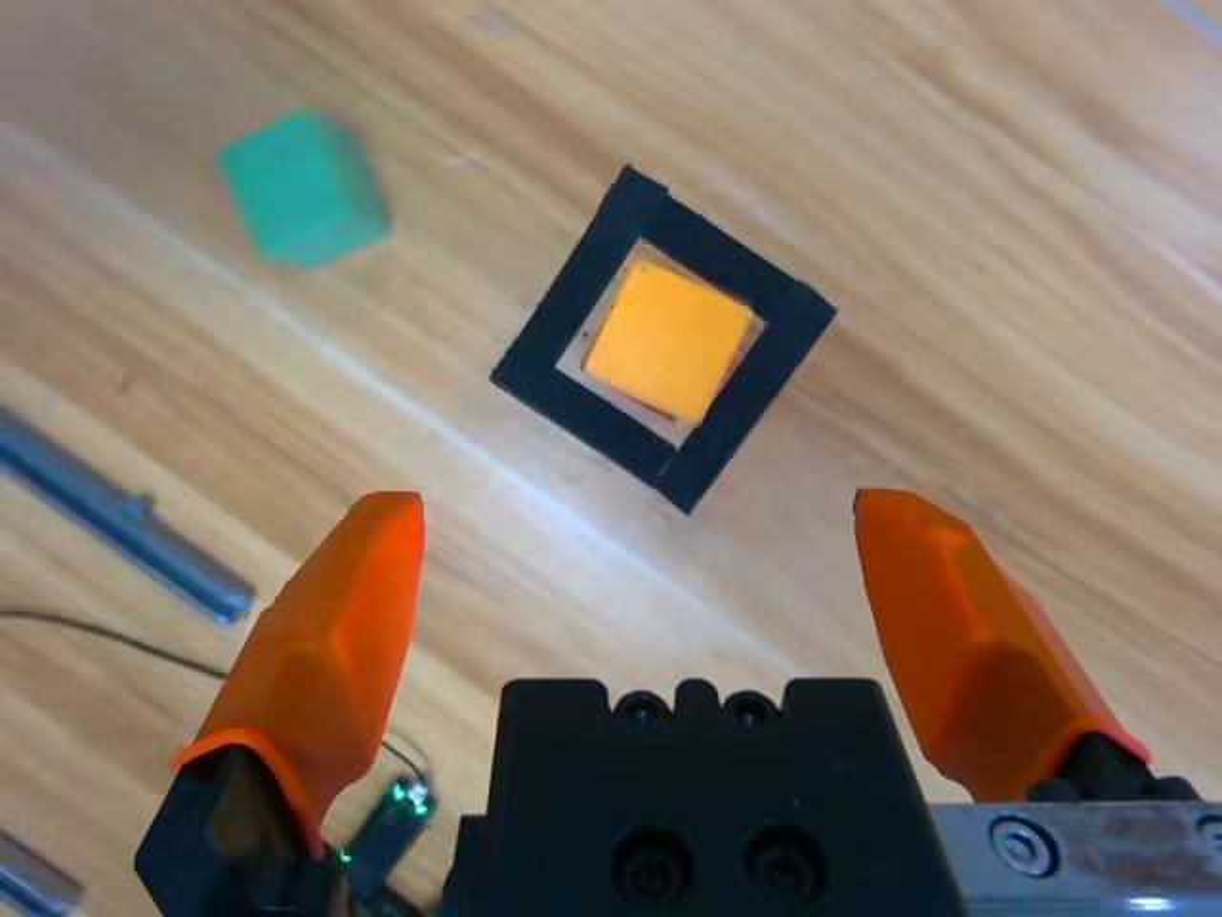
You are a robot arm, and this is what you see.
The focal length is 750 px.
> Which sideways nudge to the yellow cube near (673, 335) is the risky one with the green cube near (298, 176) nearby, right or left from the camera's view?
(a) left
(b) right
a
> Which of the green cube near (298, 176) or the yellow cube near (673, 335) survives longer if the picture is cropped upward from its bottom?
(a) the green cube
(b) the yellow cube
a
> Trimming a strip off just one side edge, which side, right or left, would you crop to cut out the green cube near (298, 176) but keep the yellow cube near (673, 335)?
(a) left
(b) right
a
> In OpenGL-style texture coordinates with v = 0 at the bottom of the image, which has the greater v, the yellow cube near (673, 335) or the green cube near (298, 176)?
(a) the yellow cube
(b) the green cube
b
